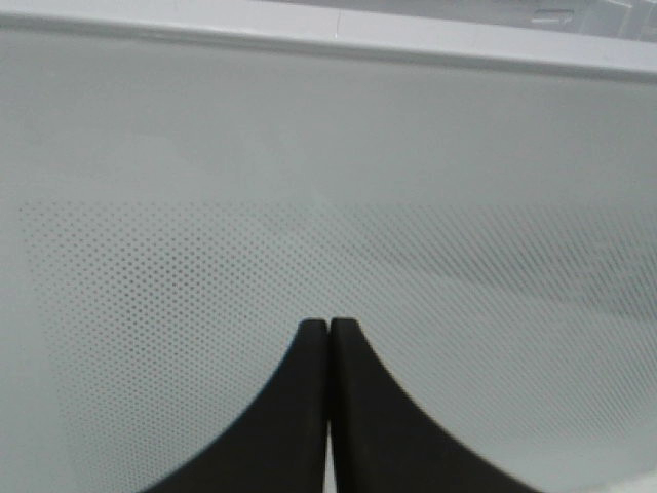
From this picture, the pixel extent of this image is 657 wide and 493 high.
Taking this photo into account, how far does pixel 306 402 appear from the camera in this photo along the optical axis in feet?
0.268

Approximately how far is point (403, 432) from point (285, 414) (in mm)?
18

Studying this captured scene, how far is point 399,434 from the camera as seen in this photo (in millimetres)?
72

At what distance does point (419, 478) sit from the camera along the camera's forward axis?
0.061 metres

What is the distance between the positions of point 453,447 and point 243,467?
0.028 m

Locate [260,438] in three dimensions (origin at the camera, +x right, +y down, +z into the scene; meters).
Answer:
(-0.009, 0.030, 0.071)

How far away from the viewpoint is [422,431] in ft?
0.241

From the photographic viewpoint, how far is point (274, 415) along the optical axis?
7.8cm

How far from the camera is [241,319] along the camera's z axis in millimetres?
262

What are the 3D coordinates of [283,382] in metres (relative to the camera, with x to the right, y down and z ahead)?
(-0.007, 0.027, 0.088)

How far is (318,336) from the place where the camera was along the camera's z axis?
0.106 m

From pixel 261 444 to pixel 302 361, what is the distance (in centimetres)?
2.6

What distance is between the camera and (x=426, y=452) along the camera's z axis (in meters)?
0.067

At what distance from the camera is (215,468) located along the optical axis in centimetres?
6.3

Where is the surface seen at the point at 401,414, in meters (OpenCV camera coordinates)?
(0.011, 0.029, 0.078)

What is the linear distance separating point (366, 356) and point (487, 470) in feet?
0.118
